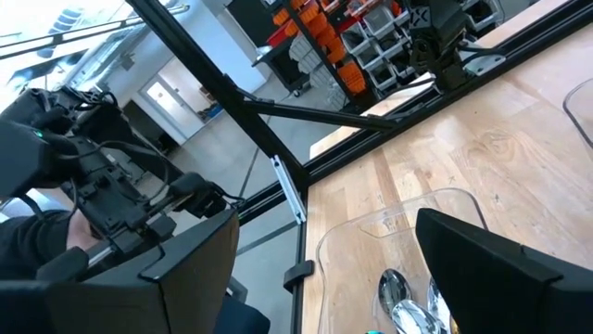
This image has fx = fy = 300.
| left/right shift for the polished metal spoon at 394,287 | 9.9 centimeters to the right |
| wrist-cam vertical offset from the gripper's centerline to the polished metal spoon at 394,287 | 19.0 centimeters down |
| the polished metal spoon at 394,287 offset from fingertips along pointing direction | 17.6 centimeters |
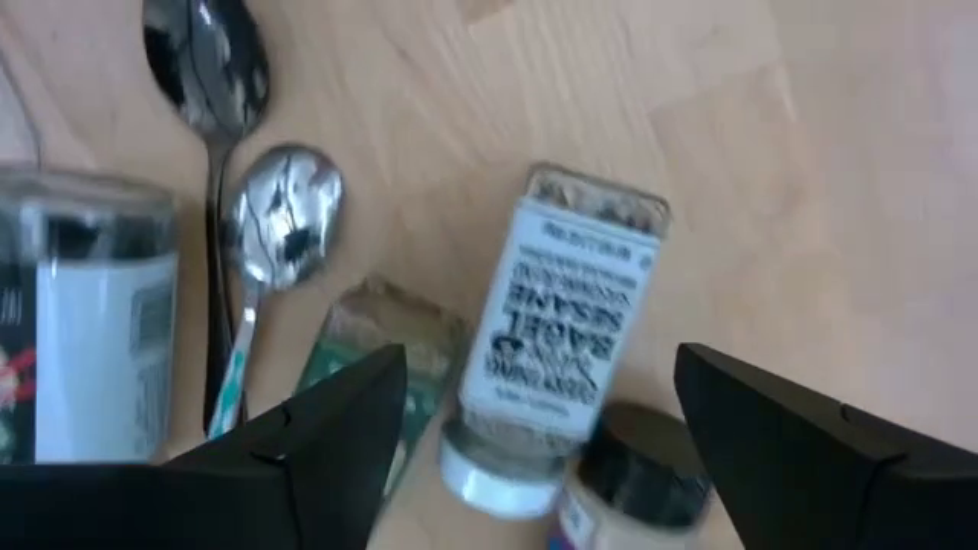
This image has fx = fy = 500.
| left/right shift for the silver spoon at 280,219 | 8.3 centimeters to the left |
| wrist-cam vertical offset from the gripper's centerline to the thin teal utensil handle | 4.5 centimeters down |
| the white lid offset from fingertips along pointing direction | 2.5 centimeters |
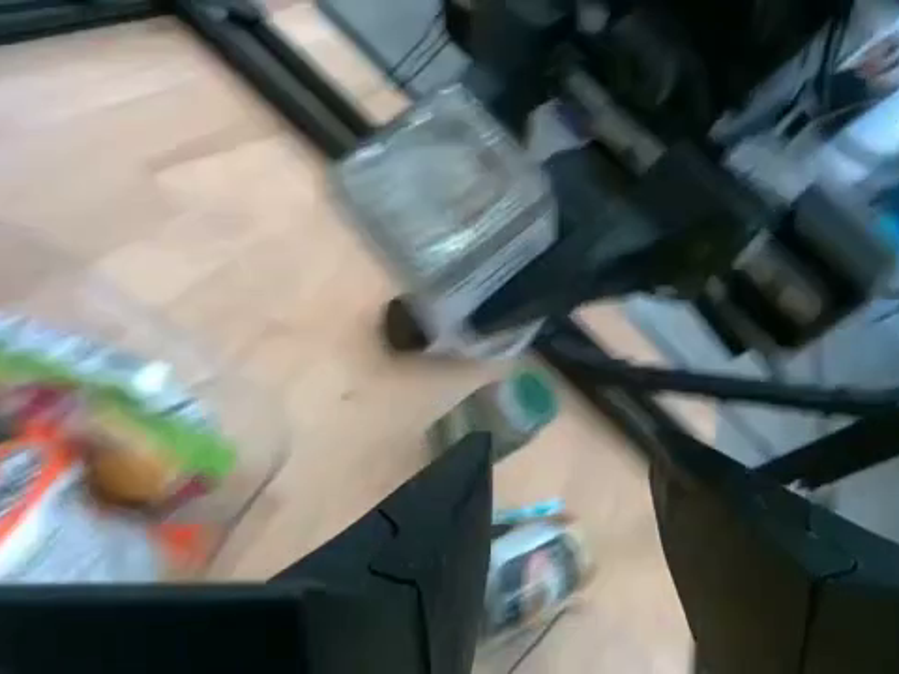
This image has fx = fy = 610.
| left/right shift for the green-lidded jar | 1.3 centimeters to the left |
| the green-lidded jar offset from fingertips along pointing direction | 26.8 centimeters |
